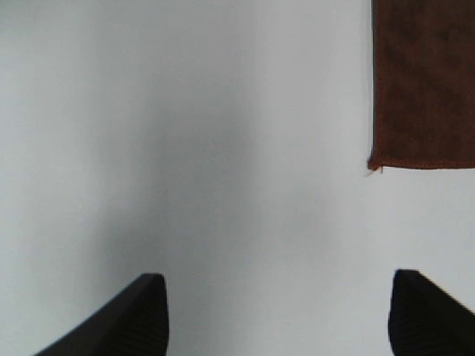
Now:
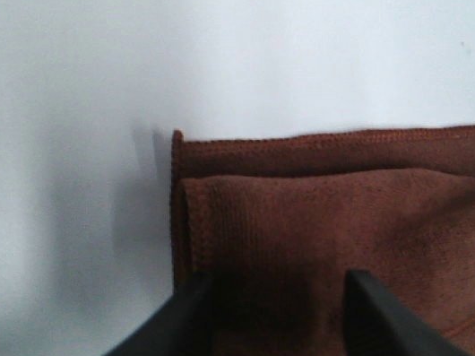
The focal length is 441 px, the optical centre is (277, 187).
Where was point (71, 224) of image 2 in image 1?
out of view
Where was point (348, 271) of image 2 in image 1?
on the gripper
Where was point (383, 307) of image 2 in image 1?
on the gripper
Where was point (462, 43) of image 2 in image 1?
out of view
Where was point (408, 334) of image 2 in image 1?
on the gripper
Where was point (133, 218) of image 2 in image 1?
out of view
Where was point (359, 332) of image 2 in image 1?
on the gripper
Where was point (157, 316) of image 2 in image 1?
on the gripper
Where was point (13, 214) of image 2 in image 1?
out of view
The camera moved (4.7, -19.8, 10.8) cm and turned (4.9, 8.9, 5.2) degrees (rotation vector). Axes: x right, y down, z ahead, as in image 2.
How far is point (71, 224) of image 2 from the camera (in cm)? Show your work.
In image 1: out of view, so can't triangulate
Depth by eye ≈ 13.9 cm
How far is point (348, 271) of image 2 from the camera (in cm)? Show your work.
In image 1: it moves with the camera, so can't triangulate
Depth by eye ≈ 12.0 cm
